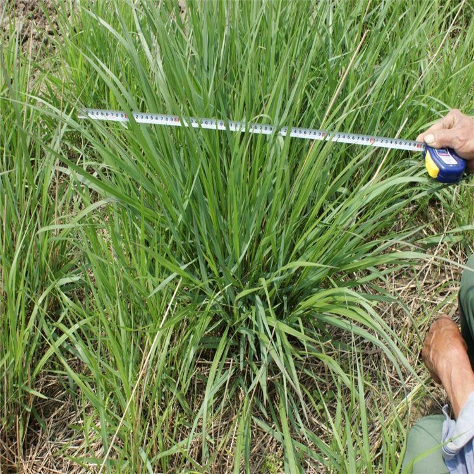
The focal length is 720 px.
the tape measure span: 0.73 m
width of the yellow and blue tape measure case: 0.06 m
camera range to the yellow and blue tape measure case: 1.34 m
